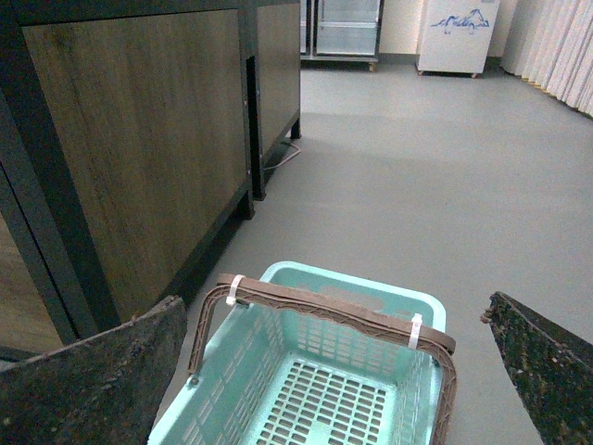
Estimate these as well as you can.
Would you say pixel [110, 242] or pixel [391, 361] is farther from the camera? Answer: Pixel [391, 361] sits farther back.
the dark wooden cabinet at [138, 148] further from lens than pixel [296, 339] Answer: no
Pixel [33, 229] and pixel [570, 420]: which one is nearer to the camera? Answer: Pixel [570, 420].
